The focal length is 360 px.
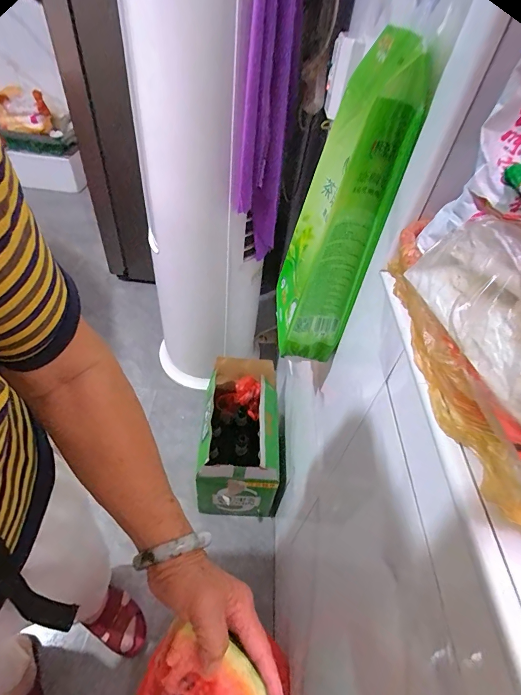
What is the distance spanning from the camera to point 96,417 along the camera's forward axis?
31.5 centimetres

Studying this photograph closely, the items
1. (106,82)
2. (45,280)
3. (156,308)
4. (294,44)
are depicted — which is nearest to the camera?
(45,280)

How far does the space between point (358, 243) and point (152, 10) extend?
0.606 meters

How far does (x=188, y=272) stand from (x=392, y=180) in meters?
0.787

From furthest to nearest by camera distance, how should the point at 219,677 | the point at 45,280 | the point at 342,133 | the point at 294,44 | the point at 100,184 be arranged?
the point at 100,184 → the point at 294,44 → the point at 342,133 → the point at 219,677 → the point at 45,280

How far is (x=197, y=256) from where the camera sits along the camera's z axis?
1.027m

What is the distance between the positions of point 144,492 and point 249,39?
722 mm

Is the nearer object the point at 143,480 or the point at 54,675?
the point at 143,480

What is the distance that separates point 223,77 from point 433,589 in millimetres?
832

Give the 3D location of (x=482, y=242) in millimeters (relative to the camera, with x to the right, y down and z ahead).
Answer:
(115, -55, 185)

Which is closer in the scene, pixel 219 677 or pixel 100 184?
pixel 219 677

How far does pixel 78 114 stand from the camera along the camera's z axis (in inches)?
46.71

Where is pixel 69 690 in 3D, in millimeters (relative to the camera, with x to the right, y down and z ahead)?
(-455, 817, 849)

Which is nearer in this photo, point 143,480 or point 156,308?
point 143,480

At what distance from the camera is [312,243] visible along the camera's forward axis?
51.8 centimetres

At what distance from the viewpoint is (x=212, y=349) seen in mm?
1267

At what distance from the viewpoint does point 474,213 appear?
0.249 metres

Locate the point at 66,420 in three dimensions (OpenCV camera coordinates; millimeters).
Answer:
(-170, 64, 312)

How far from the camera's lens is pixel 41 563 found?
15.81 inches

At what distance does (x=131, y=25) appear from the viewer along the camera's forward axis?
2.208ft

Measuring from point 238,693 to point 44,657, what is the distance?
0.930 m

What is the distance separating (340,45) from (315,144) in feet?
1.021

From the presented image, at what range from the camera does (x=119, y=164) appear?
127.1 cm
